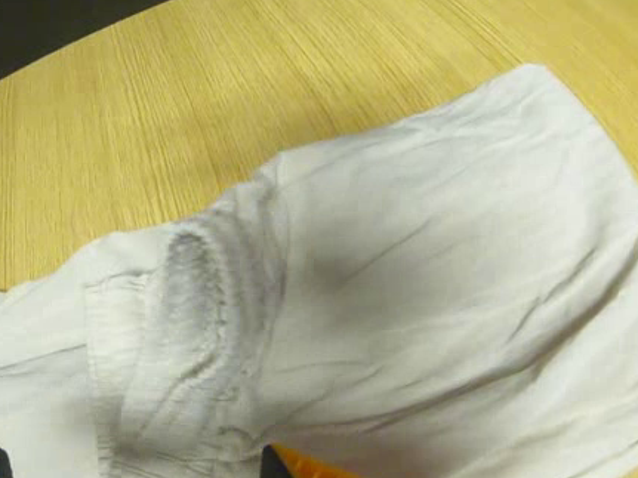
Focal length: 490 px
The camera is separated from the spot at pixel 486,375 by 181 mm.
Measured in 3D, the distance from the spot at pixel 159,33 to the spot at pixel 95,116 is 115 mm.
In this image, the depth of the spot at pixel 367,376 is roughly 196 mm.
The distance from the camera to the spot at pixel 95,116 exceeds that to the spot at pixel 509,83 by 90 mm.
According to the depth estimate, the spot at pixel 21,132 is 357 mm from the camera.
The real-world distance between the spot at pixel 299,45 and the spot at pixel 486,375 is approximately 294 mm.
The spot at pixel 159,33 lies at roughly 383 mm from the camera.
